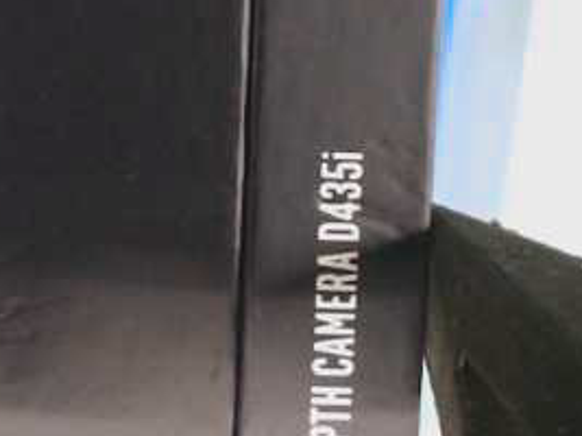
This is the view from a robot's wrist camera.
Distance of the spot at 356,127 from the lens?
[A] 7.6 cm
[B] 14.6 cm
[C] 28.2 cm
[D] 3.9 cm
=> B
Please report the distance between the lens and the spot at 214,400.
[A] 15.1 cm
[B] 24.7 cm
=> A
How far back from the lens is the spot at 413,31?
[A] 27.7 cm
[B] 14.4 cm
=> B
Tell me which of the spot at 537,134 and the spot at 286,140 is more distant from the lens.
[A] the spot at 537,134
[B] the spot at 286,140
=> A
The spot at 286,20 is how far from the camera?
[A] 7.6 cm
[B] 14.3 cm
=> B
